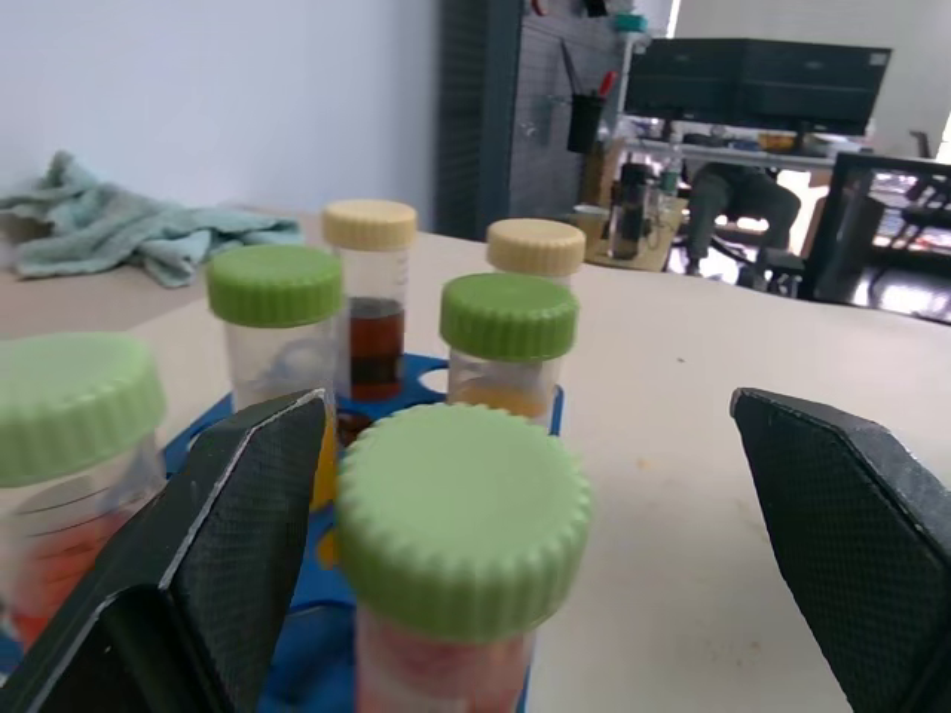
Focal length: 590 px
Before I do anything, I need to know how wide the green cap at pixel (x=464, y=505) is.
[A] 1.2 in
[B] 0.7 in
A

